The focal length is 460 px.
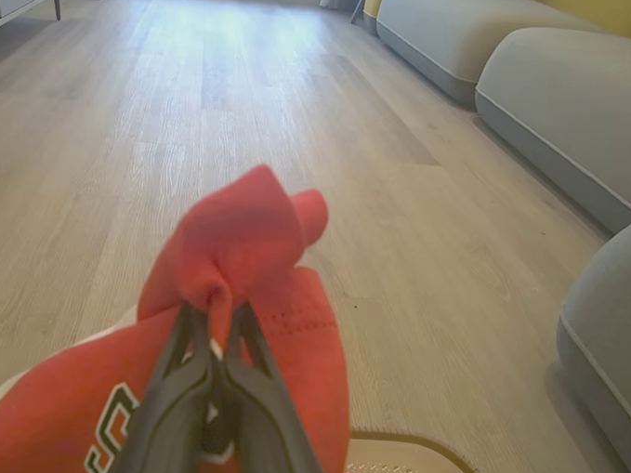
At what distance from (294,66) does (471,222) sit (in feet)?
4.291

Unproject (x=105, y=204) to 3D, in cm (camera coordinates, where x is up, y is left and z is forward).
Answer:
(7.5, 48.2, 97.8)

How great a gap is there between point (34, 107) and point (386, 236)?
1.167m

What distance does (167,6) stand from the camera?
9.676 ft

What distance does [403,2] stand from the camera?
248.7 cm

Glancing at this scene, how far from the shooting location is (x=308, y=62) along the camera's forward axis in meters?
2.248

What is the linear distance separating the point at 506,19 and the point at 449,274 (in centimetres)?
128.0

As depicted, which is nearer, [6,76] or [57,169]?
[57,169]

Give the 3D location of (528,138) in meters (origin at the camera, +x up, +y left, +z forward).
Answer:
(0.300, -0.643, 1.536)

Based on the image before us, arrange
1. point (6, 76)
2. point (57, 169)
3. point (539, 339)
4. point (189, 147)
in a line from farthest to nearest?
point (6, 76) > point (189, 147) > point (57, 169) > point (539, 339)

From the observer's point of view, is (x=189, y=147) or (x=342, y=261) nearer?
(x=342, y=261)

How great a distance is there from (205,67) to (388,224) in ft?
4.116

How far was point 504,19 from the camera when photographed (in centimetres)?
183.8

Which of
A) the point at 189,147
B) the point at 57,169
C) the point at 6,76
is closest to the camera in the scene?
the point at 57,169

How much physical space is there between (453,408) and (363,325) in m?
0.193

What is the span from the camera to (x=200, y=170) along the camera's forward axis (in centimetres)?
118.5

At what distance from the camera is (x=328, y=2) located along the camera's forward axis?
3613mm

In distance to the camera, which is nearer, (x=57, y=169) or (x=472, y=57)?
(x=57, y=169)

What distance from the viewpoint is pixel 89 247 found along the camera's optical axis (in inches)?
33.26

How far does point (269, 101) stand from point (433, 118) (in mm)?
626

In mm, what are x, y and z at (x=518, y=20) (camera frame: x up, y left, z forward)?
(795, -733, 1832)

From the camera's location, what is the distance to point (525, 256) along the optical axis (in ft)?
3.704

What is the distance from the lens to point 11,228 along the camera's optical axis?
84.6 cm
